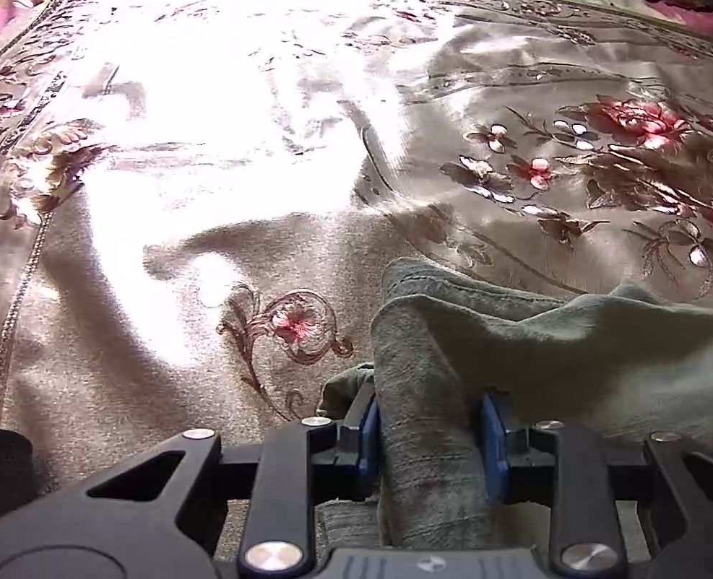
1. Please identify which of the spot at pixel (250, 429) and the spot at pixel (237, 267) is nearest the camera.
The spot at pixel (250, 429).
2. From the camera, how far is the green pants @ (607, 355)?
~6.9 inches.
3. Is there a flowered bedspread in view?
Yes.
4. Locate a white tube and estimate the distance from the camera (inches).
This image doesn't seem to have a white tube in it.
